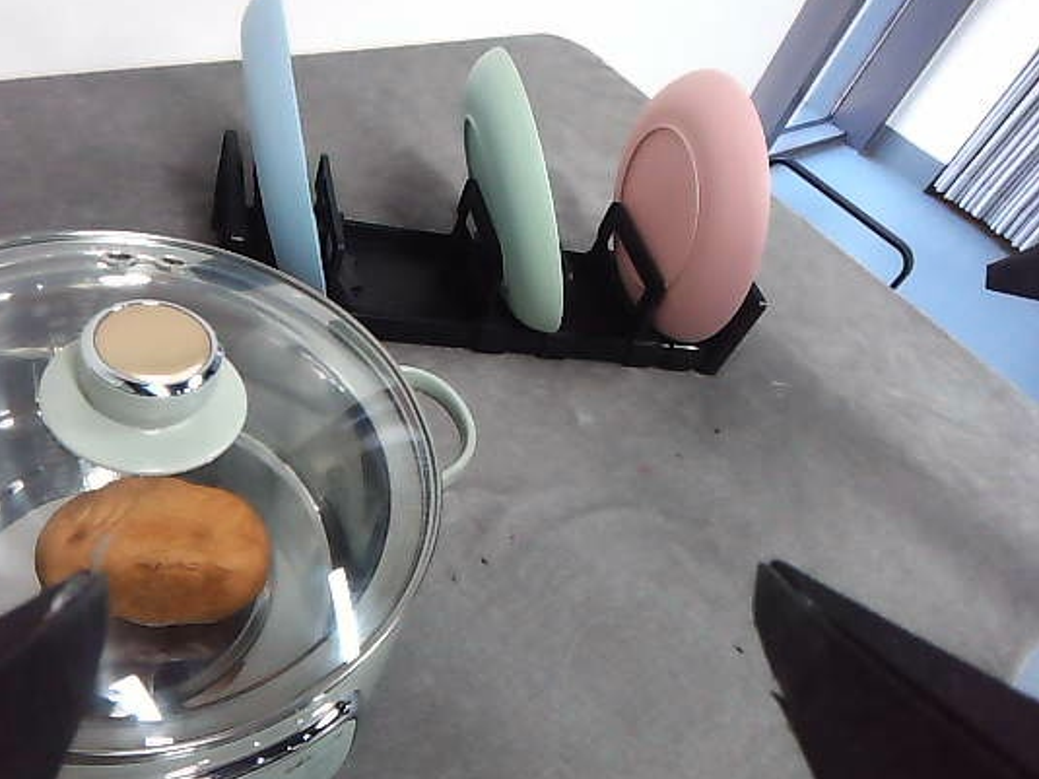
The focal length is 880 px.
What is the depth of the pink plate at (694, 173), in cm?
64.0
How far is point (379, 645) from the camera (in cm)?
32.0
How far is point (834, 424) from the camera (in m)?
0.732
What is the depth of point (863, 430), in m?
0.740
